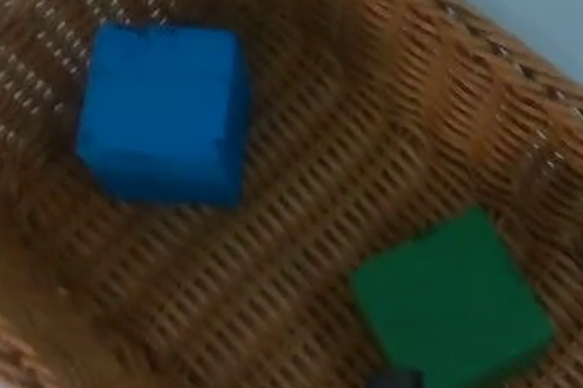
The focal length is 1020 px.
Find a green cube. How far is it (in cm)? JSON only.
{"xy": [446, 303], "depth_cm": 31.9}
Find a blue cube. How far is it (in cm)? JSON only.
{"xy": [164, 107], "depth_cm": 34.9}
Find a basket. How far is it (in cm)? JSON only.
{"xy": [191, 347], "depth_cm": 37.0}
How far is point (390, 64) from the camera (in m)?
0.389
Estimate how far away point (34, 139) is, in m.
0.397
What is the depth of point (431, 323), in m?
0.318
